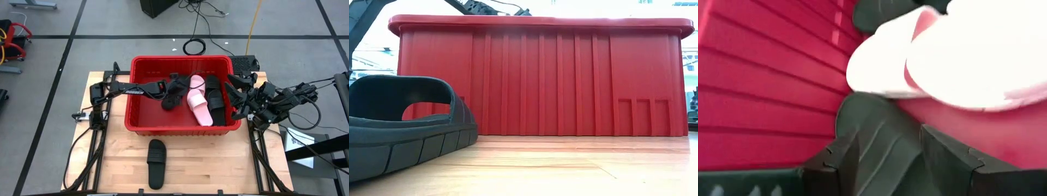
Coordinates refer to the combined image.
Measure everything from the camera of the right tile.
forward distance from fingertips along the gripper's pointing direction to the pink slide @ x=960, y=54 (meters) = 0.05
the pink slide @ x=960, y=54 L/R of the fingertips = right
